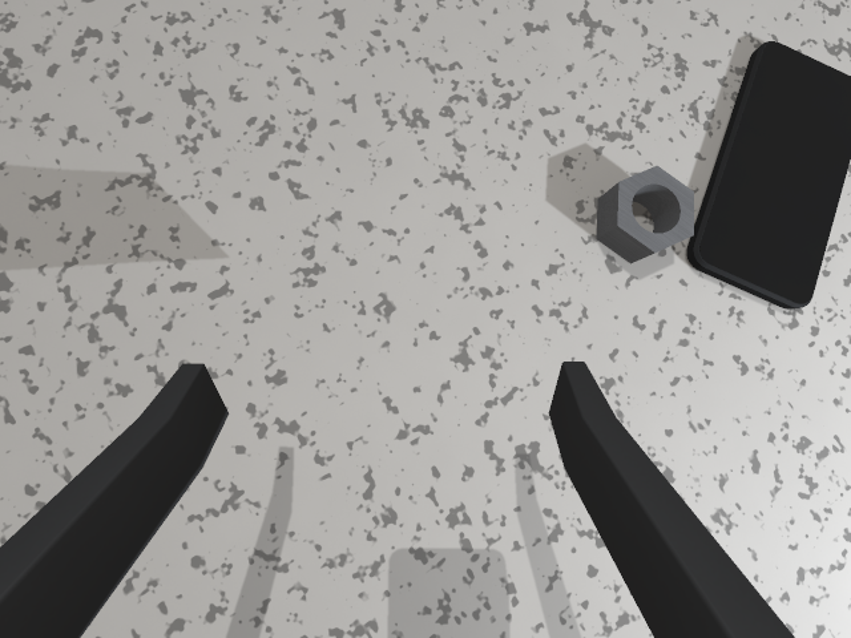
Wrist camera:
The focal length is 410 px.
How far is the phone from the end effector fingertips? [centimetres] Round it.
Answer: 24 centimeters
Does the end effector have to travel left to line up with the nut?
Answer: no
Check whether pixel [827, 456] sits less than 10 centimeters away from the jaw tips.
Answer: no
